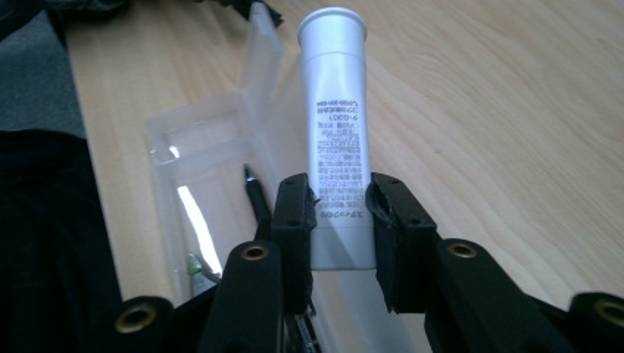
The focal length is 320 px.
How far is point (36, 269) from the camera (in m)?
0.218
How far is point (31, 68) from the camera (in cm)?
131.0
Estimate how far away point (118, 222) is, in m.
0.220
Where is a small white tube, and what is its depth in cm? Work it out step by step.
Pixel: (331, 28)
Opposite edges: (309, 139), (366, 137)
Span in the image = sqrt((366 - 309)^2 + (139 - 137)^2) = 57 px
Physical span ≈ 1.9 cm
Distance = focal length * physical span / span in the image = 320 * 1.9 / 57 = 10.7 cm
